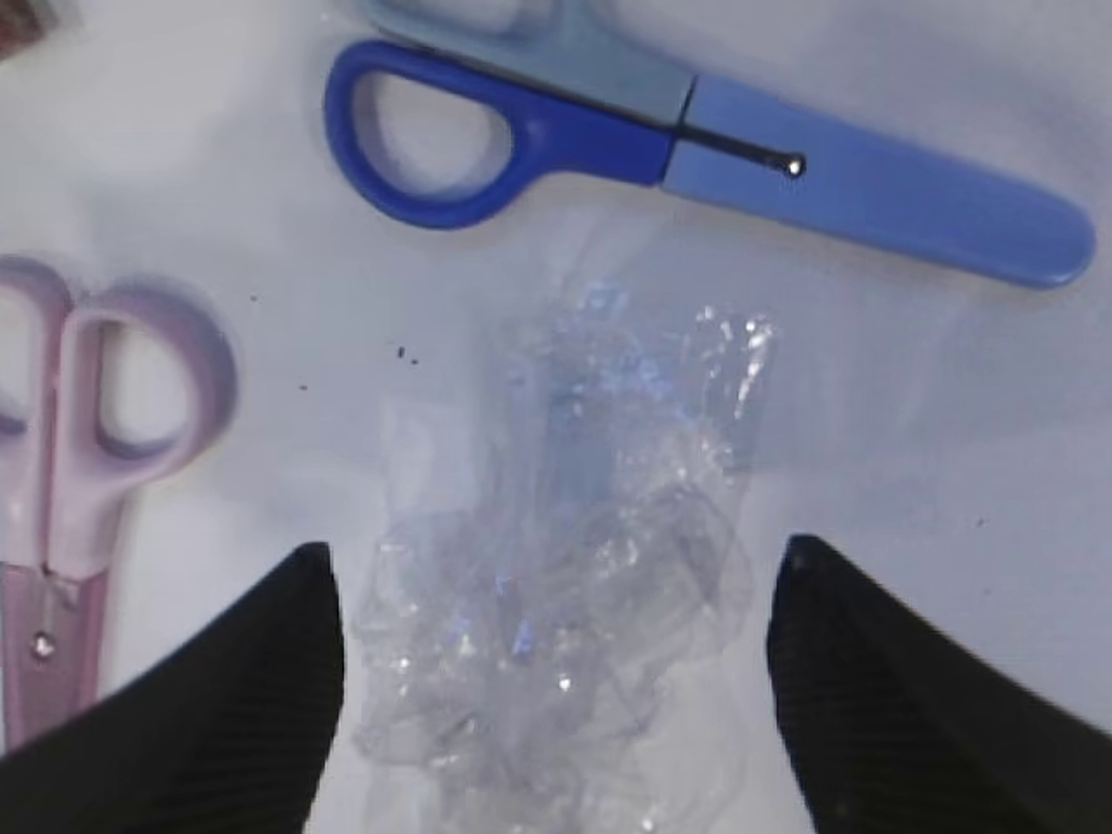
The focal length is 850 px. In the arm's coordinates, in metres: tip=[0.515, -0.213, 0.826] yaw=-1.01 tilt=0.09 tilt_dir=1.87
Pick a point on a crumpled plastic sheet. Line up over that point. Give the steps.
Crumpled plastic sheet: pixel (556, 556)
Going straight down, the gripper lands at: (564, 449)
Offset right in the image ≈ -0.001 m
Offset up in the image ≈ -0.022 m
Image right, in the arm's axes = (cos(yaw), sin(yaw)) = (cos(-1.01), sin(-1.01)) = (0.532, -0.847)
Image up, in the arm's axes = (-sin(yaw), cos(yaw)) = (0.847, 0.532)
Move = offset right × image right + offset up × image up = -0.001 × (0.532, -0.847) + (-0.022) × (0.847, 0.532) = (-0.019, -0.011) m
Target = tip + move = (0.515, -0.213) + (-0.019, -0.011) = (0.496, -0.224) m
Length of the move = √((-0.019)² + (-0.011)²) = 0.022 m
Lined up before moving (within 0.02 m)? 0.022 ≥ 0.02, so no
